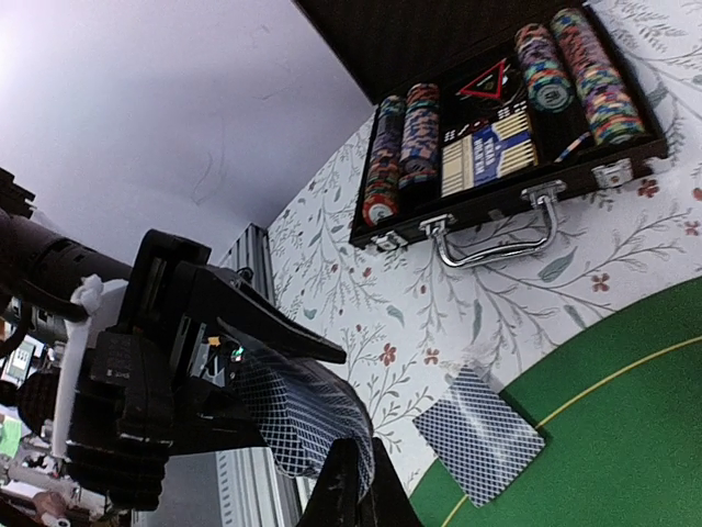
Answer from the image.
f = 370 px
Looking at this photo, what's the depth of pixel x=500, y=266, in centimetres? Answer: That's 27.4 centimetres.
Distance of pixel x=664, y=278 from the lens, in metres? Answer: 0.176 metres.
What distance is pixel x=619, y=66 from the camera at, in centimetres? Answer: 21.6 centimetres from the camera.
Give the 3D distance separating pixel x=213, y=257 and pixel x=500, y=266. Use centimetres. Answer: ~59.9 centimetres
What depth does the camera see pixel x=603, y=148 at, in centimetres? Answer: Roughly 20.3 centimetres from the viewpoint.
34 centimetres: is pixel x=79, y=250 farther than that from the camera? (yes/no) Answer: No
